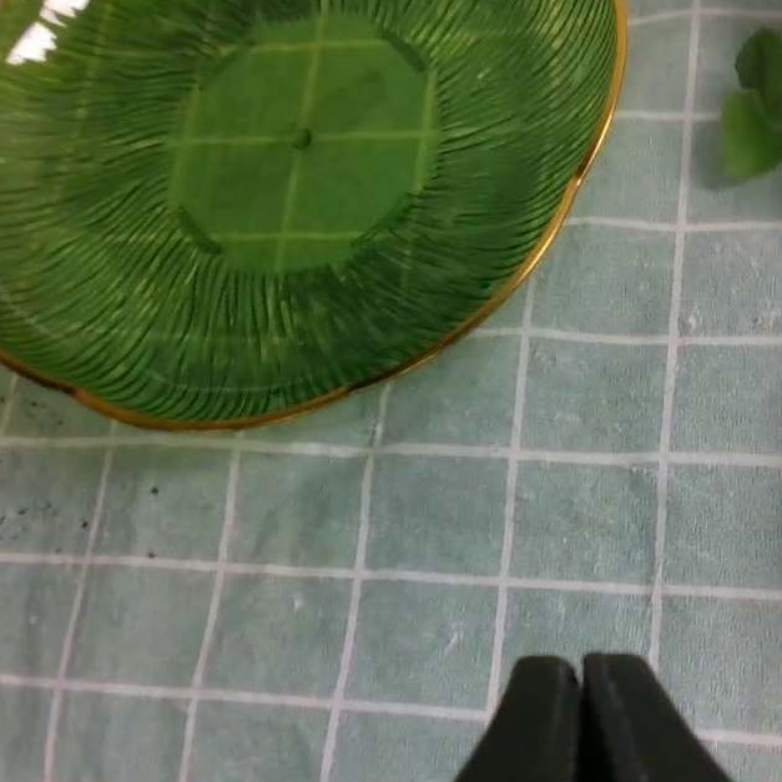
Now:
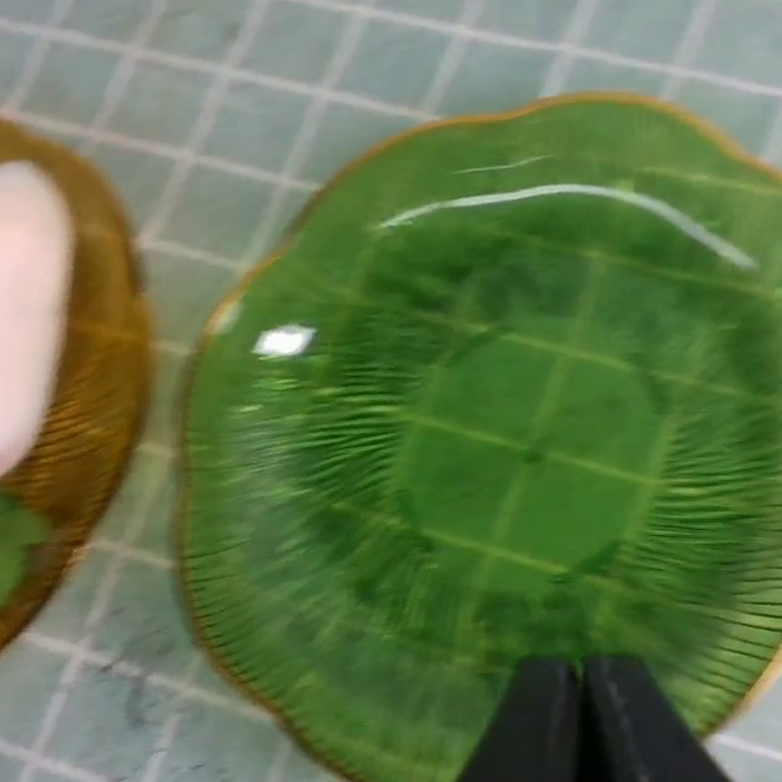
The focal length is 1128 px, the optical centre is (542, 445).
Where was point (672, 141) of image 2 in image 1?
out of view
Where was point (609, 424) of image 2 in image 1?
[364, 98]
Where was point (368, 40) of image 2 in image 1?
out of view
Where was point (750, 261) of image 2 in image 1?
out of view
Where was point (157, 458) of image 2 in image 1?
out of view
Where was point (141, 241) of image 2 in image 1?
out of view
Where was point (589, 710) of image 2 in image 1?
on the gripper
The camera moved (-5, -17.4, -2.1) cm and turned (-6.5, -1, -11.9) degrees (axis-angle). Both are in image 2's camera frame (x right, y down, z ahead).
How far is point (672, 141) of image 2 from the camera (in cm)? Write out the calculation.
In image 1: out of view, so can't triangulate
Estimated depth ≈ 39.4 cm
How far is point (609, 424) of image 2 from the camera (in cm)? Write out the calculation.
In image 1: (364, 98)
Lens distortion: small
Corrected for the turn = (364, 98) rotated by (6.5, 1, 11.9) degrees = (469, -75)
Shift in y = -75 − 424 = -499 px
Pixels from centre = -75 − 445 = -520 px
Depth = (focal length × move down − pixels from centre × move ahead) / shift = (1128 × (-17.4) − (-520) × (-2.1)) / (-499) = (-19627.2 − 1092) / (-499) = -20719.2 / (-499) = 41.5 cm
